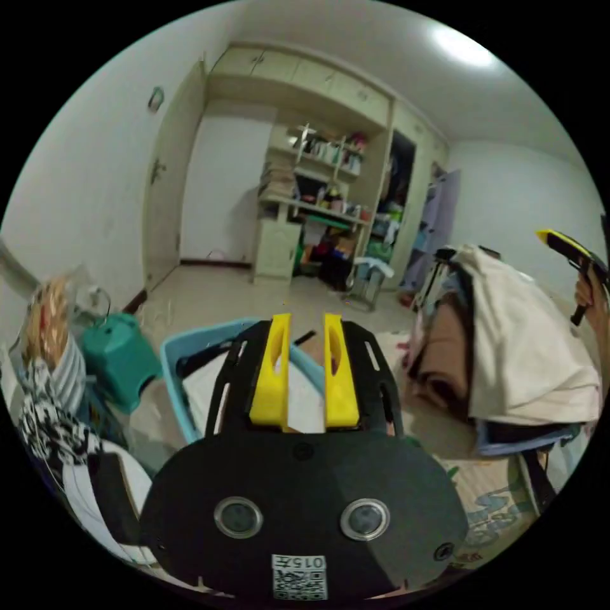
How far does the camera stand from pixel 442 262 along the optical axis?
205.0cm
